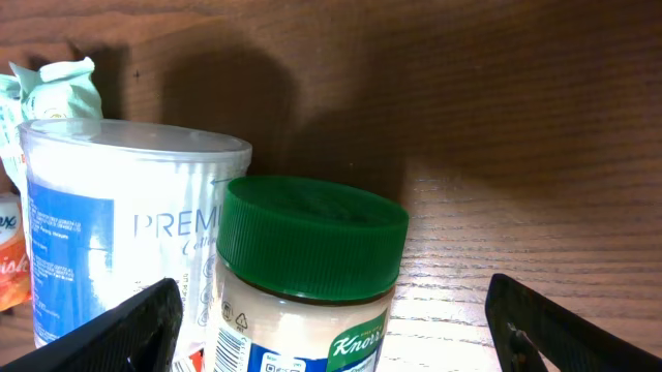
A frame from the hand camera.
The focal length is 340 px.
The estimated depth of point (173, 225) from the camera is 110 mm.
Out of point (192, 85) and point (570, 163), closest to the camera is point (570, 163).
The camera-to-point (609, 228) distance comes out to 124 mm.
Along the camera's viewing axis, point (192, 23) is 169 mm out.
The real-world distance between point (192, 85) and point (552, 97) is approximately 163 mm.
